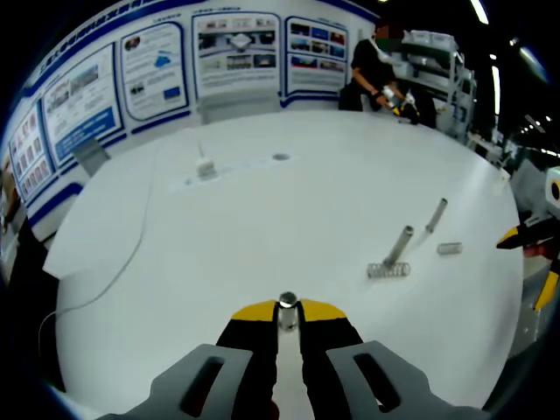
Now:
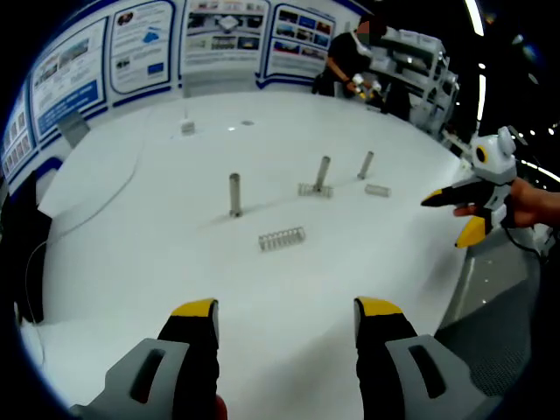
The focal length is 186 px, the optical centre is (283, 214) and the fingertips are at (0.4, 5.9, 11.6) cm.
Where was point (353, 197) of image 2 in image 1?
[428, 265]
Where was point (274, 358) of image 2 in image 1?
out of view
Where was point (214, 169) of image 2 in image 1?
[248, 228]
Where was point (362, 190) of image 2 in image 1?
[434, 251]
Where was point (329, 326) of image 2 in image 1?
out of view
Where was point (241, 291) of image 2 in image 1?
out of view
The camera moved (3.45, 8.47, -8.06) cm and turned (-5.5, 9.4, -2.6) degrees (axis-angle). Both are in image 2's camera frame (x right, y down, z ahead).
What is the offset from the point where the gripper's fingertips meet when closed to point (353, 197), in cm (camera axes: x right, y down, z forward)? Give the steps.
In image 1: (428, 265)
Lens distortion: too large to triangulate
Estimated depth ~ 29.2 cm
Right of the camera ~ 11.8 cm
Down from the camera ~ -2.8 cm
From the fingertips = (right, down, depth) - fingertips = (11.8, -2.8, 29.2) - (0.4, 5.9, 11.6) = (11.4, -8.7, 17.6) cm
Would closing now pinch that exact spot? no
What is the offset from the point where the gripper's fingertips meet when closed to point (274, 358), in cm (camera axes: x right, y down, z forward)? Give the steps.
In image 1: out of view, so can't triangulate
Estimated depth ~ 12.3 cm
Right of the camera ~ -0.7 cm
Down from the camera ~ 12.2 cm
From the fingertips = (right, down, depth) - fingertips = (-0.7, 12.2, 12.3) - (0.4, 5.9, 11.6) = (-1.1, 6.3, 0.7) cm
Would closing now pinch that exact spot? no
